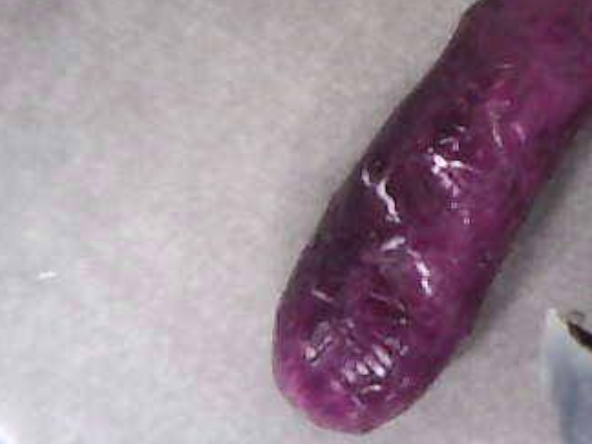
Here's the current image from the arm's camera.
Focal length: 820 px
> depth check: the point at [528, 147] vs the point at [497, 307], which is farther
point at [497, 307]
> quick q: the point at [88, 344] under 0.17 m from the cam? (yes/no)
No
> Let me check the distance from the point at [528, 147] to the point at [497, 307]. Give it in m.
0.051
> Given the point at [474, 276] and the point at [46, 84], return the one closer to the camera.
point at [474, 276]
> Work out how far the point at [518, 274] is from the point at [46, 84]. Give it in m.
0.135
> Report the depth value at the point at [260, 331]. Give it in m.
0.212
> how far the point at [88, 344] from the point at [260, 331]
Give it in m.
0.049
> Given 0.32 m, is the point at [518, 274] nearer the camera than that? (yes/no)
Yes
